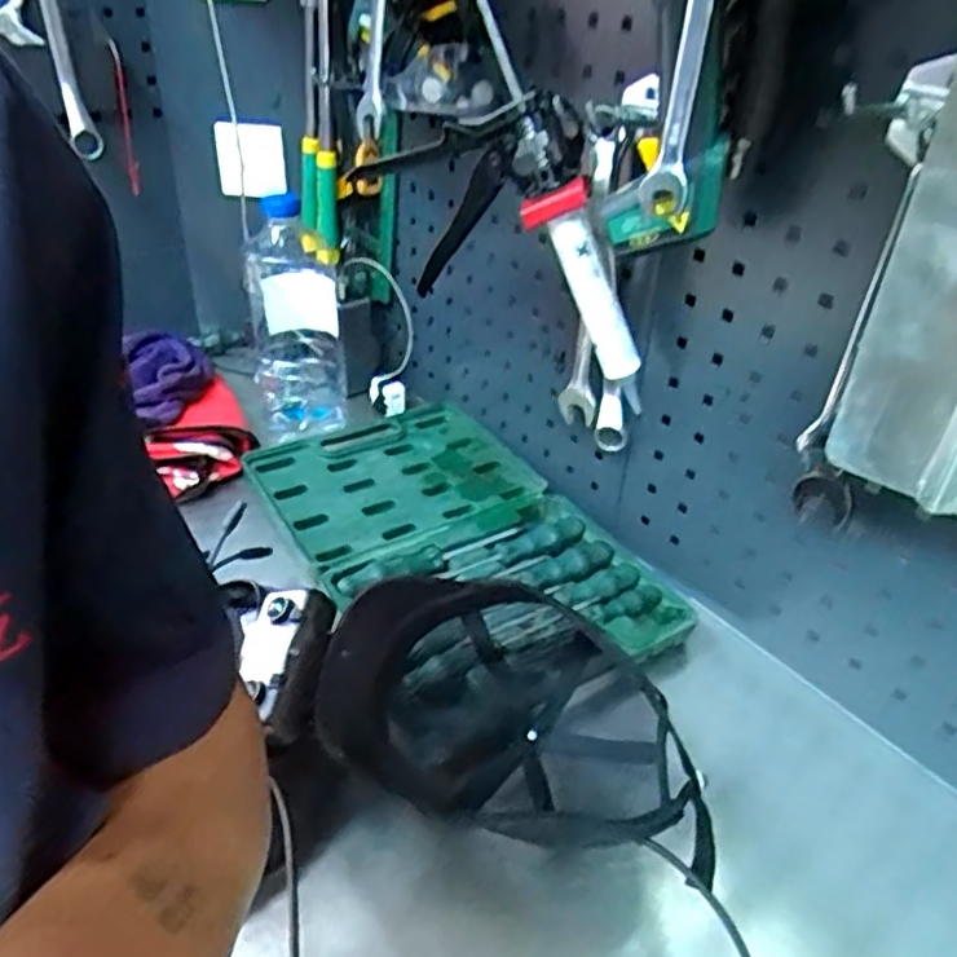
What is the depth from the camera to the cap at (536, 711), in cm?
55.1
